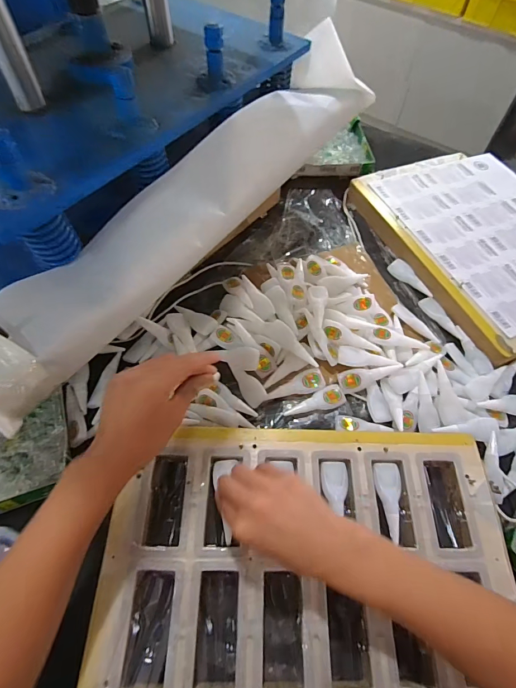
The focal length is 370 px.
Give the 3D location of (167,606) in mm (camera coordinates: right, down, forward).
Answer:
(-85, 249, 339)

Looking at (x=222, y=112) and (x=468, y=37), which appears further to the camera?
(x=468, y=37)

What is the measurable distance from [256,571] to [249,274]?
413 millimetres

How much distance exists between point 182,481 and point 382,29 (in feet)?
8.216

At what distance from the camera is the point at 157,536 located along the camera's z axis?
373 millimetres

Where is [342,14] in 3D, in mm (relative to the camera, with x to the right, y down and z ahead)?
(447, -1712, 2000)

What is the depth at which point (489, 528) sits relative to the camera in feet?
1.258

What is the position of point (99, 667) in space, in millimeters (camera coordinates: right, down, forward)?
(-138, 285, 314)

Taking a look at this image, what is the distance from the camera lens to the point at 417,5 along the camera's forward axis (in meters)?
1.846

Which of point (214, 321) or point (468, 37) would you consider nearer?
point (214, 321)

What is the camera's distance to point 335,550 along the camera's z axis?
0.290 m

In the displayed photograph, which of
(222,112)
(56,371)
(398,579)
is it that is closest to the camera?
(398,579)

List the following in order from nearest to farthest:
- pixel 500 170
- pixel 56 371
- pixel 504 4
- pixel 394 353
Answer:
pixel 56 371
pixel 394 353
pixel 500 170
pixel 504 4

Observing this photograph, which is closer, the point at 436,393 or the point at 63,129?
the point at 63,129

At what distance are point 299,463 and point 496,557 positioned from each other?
0.226 m

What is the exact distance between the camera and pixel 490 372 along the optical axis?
511mm

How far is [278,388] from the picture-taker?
486 millimetres

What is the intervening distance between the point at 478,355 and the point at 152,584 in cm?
51.5

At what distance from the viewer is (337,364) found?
0.505 metres

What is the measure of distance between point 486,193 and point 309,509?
27.29 inches

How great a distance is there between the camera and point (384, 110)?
7.456 ft

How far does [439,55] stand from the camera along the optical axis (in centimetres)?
194.4

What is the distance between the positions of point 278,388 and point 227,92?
1.201 feet
